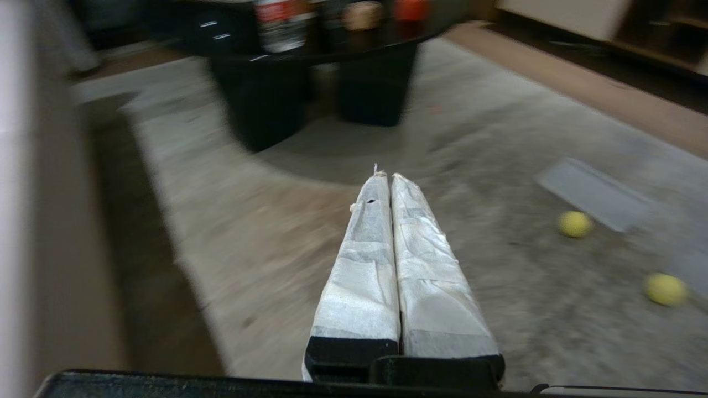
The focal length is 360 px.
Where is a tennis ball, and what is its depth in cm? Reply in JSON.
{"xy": [667, 291], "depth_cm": 77.2}
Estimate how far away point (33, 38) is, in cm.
88.5
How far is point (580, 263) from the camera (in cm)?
88.0
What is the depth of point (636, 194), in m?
1.04
